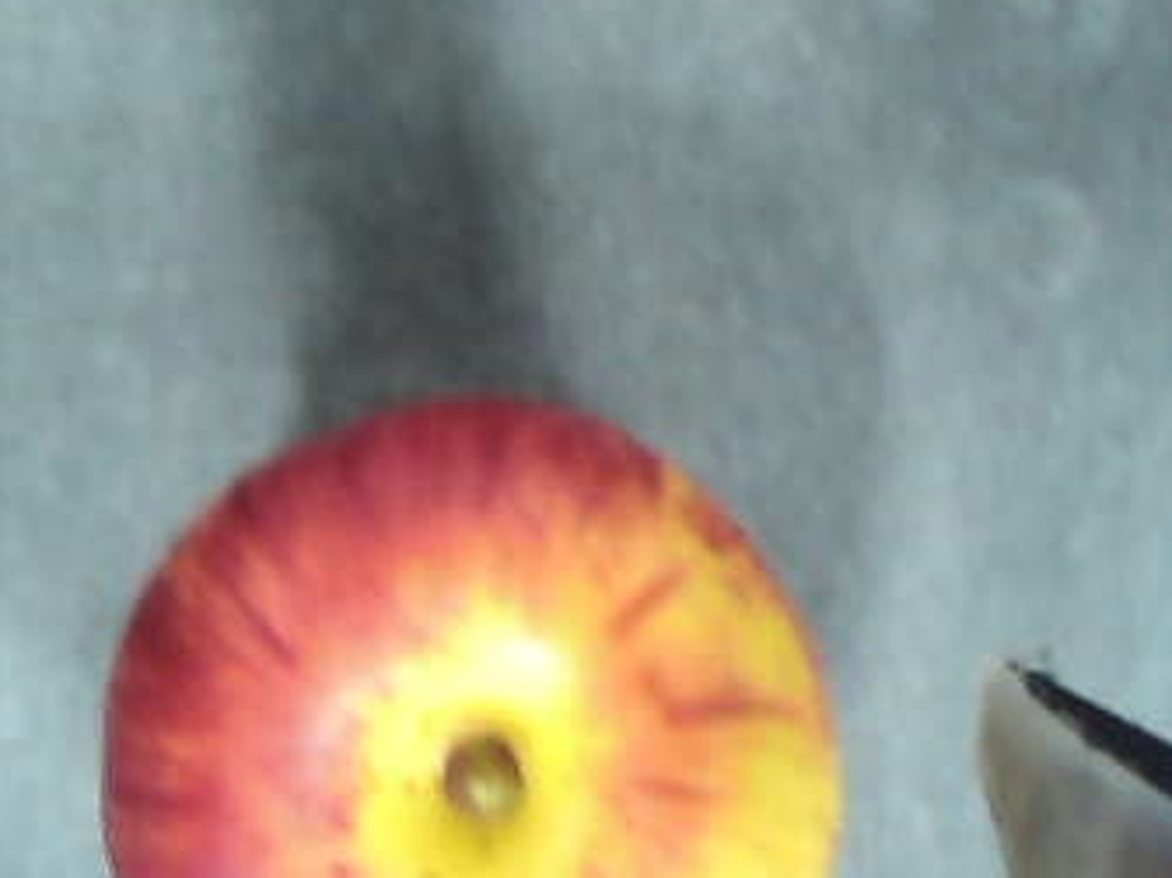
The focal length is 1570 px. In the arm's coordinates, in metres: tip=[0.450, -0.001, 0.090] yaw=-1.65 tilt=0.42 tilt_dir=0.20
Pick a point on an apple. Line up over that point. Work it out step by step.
Apple: pixel (470, 771)
Spot straight below the gripper: (470, 683)
Offset right in the picture: about 0.001 m
Offset up in the picture: about -0.008 m
Picture right, in the arm's axes = (cos(yaw), sin(yaw)) = (cos(-1.65), sin(-1.65)) = (-0.079, -0.997)
Picture up, in the arm's axes = (-sin(yaw), cos(yaw)) = (0.997, -0.079)
Move = offset right * picture right + offset up * picture up = 0.001 * (-0.079, -0.997) + (-0.008) * (0.997, -0.079) = (-0.008, 0.000) m
Target = tip + move = (0.450, -0.001) + (-0.008, 0.000) = (0.442, -0.001) m
Length of the move = sqrt((-0.008)^2 + 0.000^2) = 0.008 m
Lined up already (within 0.02 m)? 0.008 < 0.02, so yes
